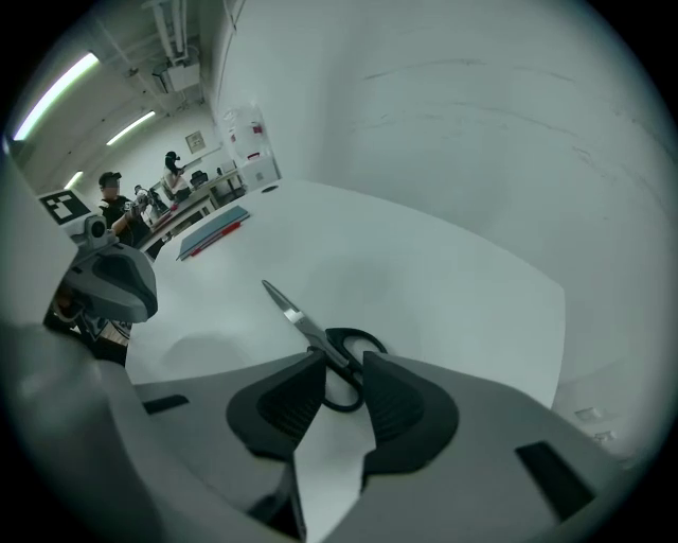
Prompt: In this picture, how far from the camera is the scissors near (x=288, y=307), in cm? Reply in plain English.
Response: Looking through the camera, the scissors near (x=288, y=307) are about 17.3 cm away.

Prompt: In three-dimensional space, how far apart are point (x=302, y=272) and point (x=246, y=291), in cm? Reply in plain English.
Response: The distance separating point (x=302, y=272) and point (x=246, y=291) is roughly 8.4 cm.

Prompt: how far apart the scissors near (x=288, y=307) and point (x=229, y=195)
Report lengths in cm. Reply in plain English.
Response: The straight-line distance between the scissors near (x=288, y=307) and point (x=229, y=195) is 507.9 cm.

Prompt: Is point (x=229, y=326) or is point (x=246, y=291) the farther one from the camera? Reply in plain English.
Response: When point (x=229, y=326) and point (x=246, y=291) are compared by camera distance, the farther is point (x=246, y=291).

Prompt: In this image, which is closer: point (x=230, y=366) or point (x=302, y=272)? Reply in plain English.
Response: Depth-wise, of point (x=230, y=366) and point (x=302, y=272), the nearer is point (x=230, y=366).

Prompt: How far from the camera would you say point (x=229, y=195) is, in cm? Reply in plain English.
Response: The distance between the camera and point (x=229, y=195) comes out to 368.0 cm.

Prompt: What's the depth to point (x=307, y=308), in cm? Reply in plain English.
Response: Looking through the camera, point (x=307, y=308) is about 17.1 cm away.

